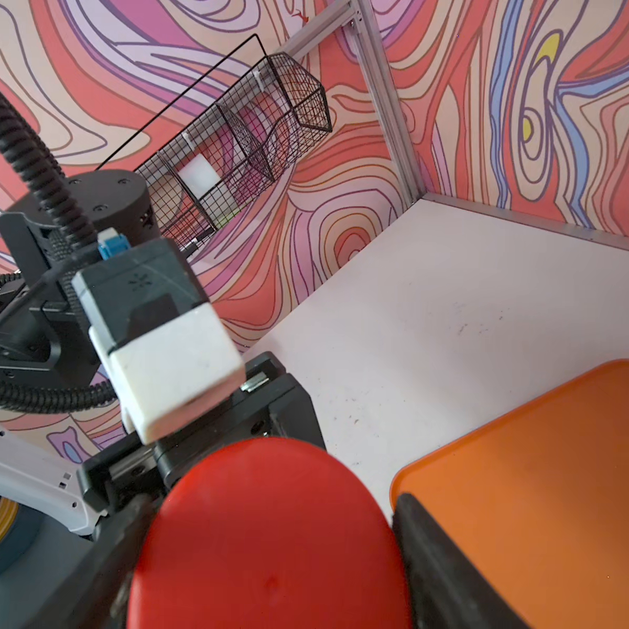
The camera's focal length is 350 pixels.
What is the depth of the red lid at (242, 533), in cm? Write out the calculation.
Real size ~ 5.6 cm
Edges: (148, 533), (392, 533)
Size in the image = 392 - 148 = 244 px
Depth = focal length * real size / size in the image = 350 * 5.6 / 244 = 8.0 cm
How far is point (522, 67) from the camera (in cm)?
49.0
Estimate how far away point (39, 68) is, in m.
0.53
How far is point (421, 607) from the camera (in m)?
0.08
